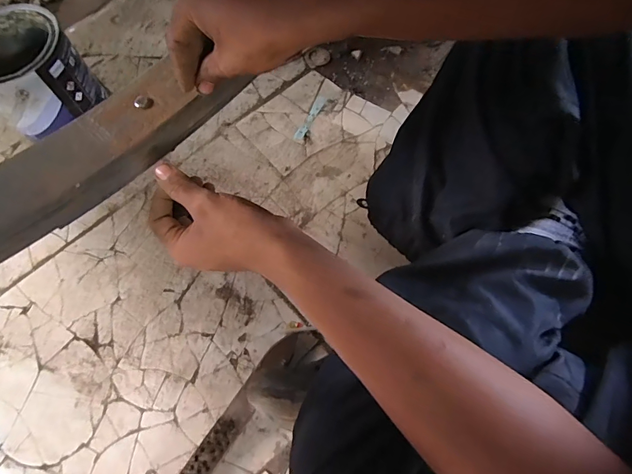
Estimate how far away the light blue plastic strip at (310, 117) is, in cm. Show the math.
Edge pixels: (324, 97), (297, 141)
True span ≈ 8.7 cm
Apparent span = √((324 − 297)² + (141 − 97)²) = 52 px
Focal length ≈ 400 px
Distance = focal length × true span / apparent span = 400 × 8.7 / 52 = 66.9 cm
